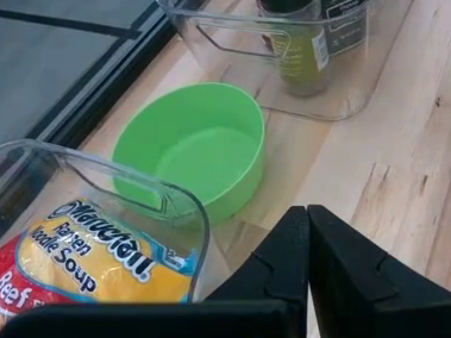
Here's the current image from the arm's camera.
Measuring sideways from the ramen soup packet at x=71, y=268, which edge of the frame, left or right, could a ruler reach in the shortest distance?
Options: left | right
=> left
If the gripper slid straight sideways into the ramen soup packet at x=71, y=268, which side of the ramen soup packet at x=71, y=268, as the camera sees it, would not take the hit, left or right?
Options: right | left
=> left
